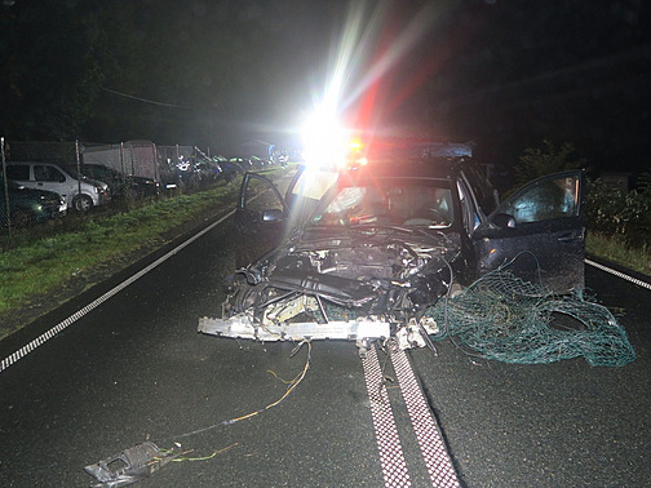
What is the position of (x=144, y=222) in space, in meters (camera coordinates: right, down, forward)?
(-4.80, -0.56, 16.52)

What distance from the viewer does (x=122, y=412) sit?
4.41m

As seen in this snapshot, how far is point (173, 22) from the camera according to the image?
63.4 m

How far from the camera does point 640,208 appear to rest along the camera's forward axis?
36.8 feet

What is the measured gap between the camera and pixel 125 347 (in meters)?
5.91

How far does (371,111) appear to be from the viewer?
5300 cm

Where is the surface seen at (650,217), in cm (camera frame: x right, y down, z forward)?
(566, -46, 1069)

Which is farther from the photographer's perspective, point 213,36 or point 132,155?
point 213,36

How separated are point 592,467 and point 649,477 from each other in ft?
0.96

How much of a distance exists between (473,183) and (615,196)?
6562 millimetres

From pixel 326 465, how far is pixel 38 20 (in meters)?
31.2

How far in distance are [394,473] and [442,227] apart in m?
3.38

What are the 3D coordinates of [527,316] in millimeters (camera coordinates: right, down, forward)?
(1912, 690, 5828)

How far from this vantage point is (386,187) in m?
7.24

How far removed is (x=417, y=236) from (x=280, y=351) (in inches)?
67.5

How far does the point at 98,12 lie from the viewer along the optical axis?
38206 mm

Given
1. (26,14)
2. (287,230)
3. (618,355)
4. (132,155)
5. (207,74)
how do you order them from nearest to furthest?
1. (618,355)
2. (287,230)
3. (132,155)
4. (26,14)
5. (207,74)

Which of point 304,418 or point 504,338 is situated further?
point 504,338

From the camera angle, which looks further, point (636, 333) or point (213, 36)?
point (213, 36)

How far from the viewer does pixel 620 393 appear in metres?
4.59

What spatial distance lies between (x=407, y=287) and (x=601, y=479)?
218cm

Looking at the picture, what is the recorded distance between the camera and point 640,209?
11.2 m

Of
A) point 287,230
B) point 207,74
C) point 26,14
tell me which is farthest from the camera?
point 207,74
